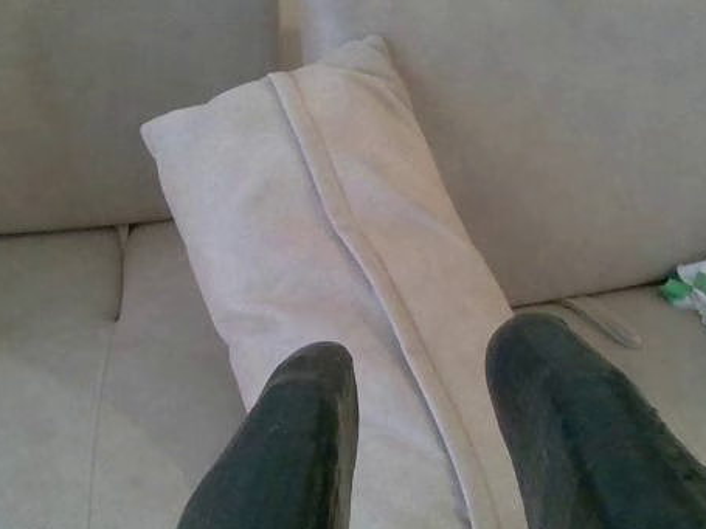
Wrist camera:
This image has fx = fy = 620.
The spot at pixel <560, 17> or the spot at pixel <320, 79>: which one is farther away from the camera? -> The spot at pixel <560, 17>.
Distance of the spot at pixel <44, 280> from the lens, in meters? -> 0.867 metres.
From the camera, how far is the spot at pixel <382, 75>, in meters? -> 0.641 metres.
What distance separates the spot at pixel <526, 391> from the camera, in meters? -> 0.084 metres.
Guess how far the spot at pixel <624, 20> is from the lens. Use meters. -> 0.762 metres.
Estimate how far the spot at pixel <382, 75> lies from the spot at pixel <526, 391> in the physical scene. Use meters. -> 0.595 metres.
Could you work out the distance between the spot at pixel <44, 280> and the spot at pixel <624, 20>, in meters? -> 0.830 metres.
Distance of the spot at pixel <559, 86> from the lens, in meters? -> 0.748 metres.
